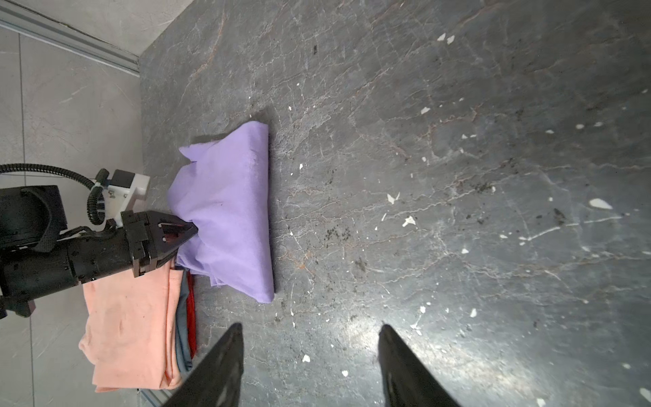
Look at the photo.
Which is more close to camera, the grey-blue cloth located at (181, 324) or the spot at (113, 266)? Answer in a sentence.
The closer one is the spot at (113, 266).
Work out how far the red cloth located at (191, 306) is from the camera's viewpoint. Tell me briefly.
About 42 cm from the camera.
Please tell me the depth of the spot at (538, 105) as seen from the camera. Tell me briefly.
Maybe 15 cm.
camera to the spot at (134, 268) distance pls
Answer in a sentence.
The depth is 30 cm.
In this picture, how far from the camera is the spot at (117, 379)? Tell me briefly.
Maybe 37 cm.
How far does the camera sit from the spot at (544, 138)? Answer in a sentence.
I'd say 15 cm.
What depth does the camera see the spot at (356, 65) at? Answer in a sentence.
I'd estimate 23 cm.
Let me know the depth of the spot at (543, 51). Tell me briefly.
Depth: 15 cm.
